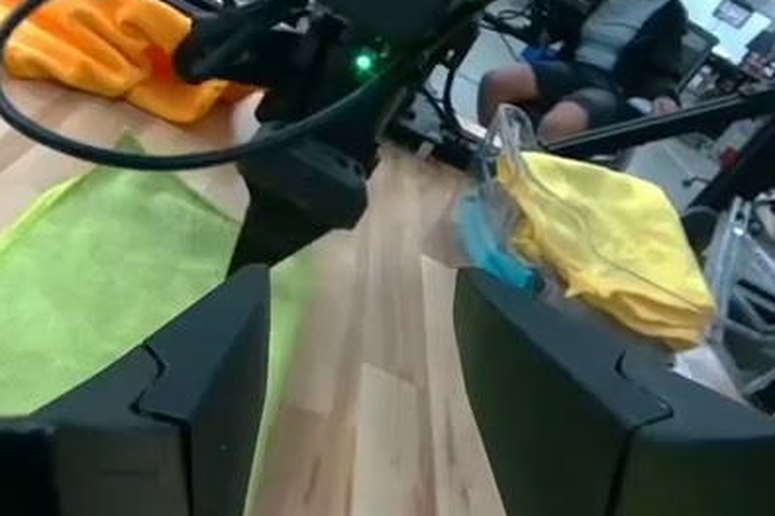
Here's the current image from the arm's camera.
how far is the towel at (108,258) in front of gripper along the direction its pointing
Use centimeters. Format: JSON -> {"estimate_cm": 19.8}
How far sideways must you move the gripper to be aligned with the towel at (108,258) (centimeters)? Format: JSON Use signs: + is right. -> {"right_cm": -11.7}
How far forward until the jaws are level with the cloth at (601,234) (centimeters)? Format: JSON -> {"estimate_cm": 33.1}
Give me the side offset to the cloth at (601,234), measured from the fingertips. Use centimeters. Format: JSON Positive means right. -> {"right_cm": 19.9}
